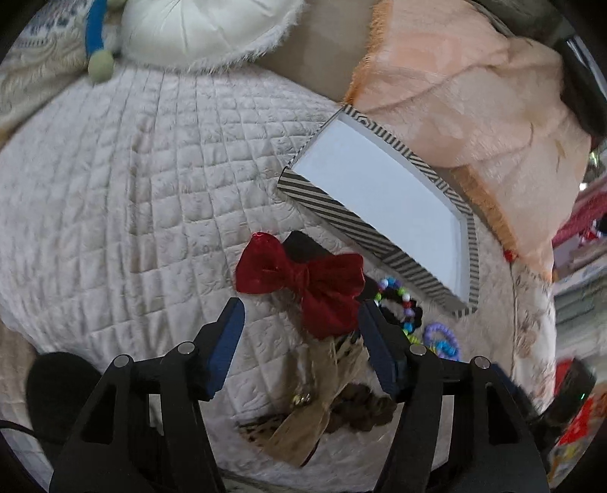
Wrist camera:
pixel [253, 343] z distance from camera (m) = 0.177
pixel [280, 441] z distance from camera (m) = 0.128
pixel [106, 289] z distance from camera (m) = 0.145
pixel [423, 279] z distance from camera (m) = 0.258
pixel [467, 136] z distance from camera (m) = 0.343
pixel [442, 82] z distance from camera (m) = 0.306
